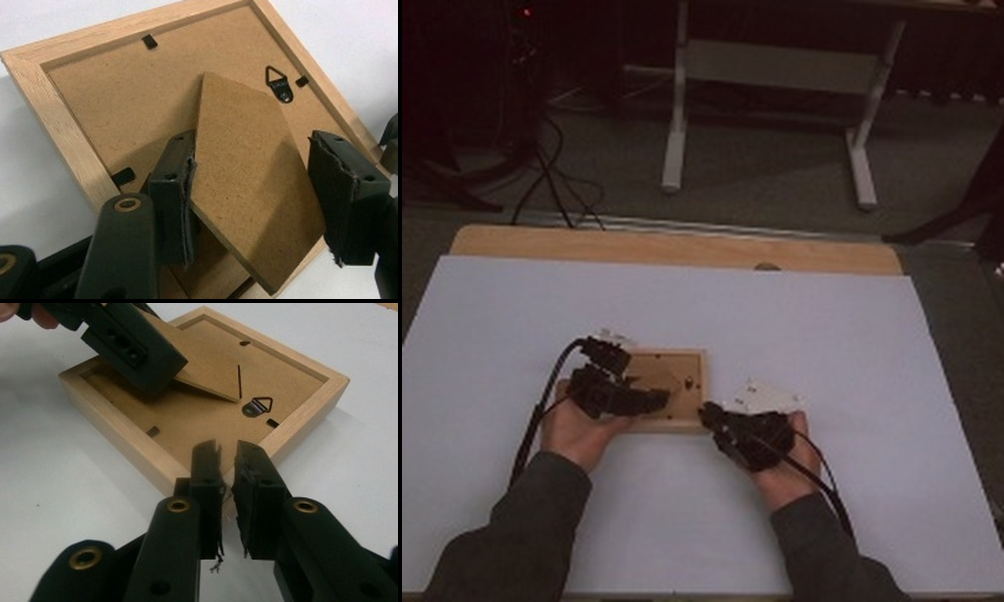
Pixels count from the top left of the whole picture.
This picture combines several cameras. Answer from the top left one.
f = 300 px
Give me the depth of the easel stand at column 249, row 187. A rough figure will do.
79 mm.

Which is nearer to the camera, would you say: the point at column 163, row 64 or the point at column 372, row 68?
The point at column 163, row 64.

Estimate depth: the point at column 180, row 57. A rough figure will do.
128 mm.

Can you tell how far the point at column 64, row 112 is from the camera? A rough figure will do.
104 mm.

